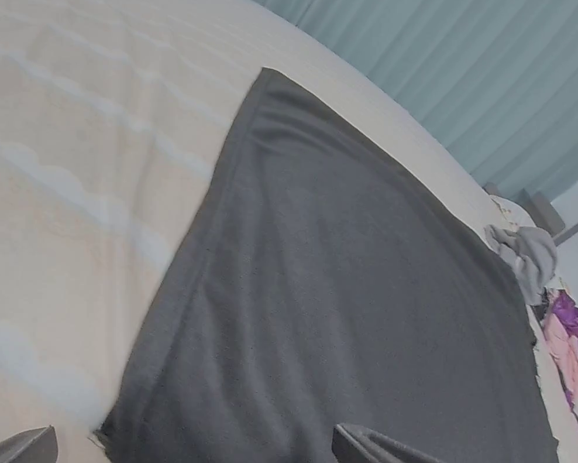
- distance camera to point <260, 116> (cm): 27.1
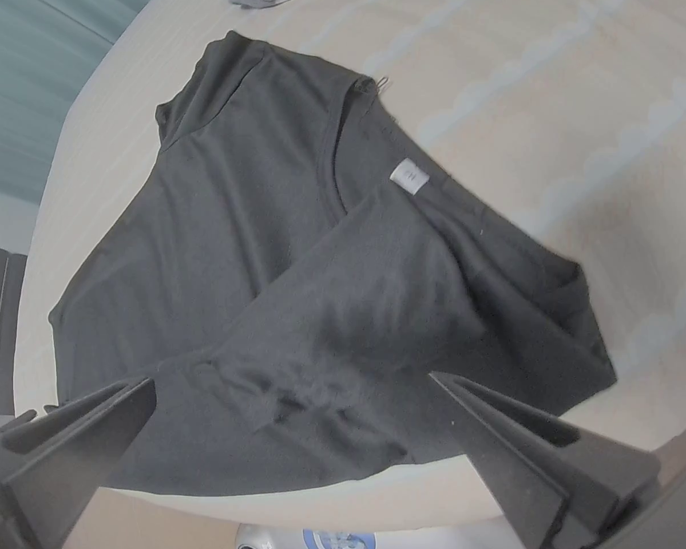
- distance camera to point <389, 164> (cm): 17.1
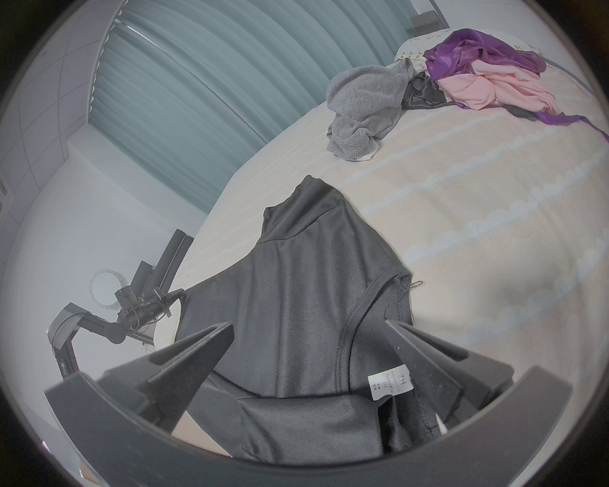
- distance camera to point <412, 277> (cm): 12.3
